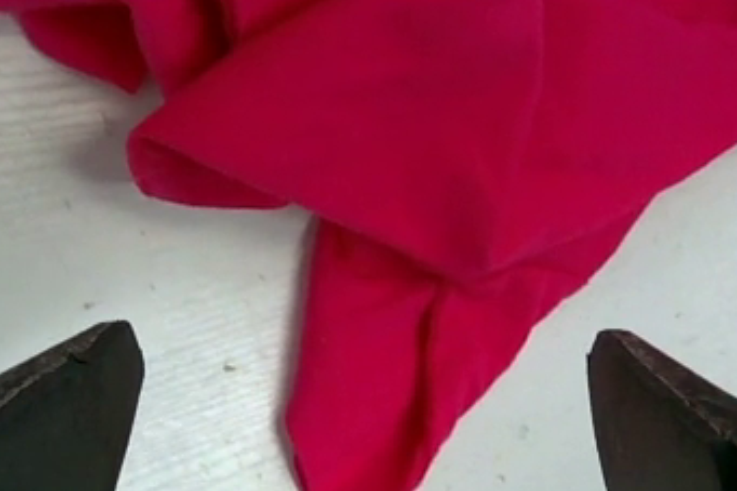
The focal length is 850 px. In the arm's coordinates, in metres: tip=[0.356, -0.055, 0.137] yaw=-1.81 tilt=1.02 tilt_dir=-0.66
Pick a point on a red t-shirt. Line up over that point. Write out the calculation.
Red t-shirt: at (450, 29)
Spot straight below the gripper: (148, 310)
Gap right in the image ≈ 0.061 m
Gap up in the image ≈ 0.078 m
Image right, in the arm's axes = (cos(yaw), sin(yaw)) = (cos(-1.81), sin(-1.81)) = (-0.237, -0.972)
Image up, in the arm's axes = (-sin(yaw), cos(yaw)) = (0.972, -0.237)
Move = gap right · image right + gap up · image up = 0.061 · (-0.237, -0.972) + 0.078 · (0.972, -0.237) = (0.061, -0.078) m
Goal = tip + move = (0.356, -0.055) + (0.061, -0.078) = (0.417, -0.133) m
Length of the move = √(0.061² + (-0.078)²) = 0.099 m
Lined up to begin with (within 0.02 m)? 0.099 ≥ 0.02, so no
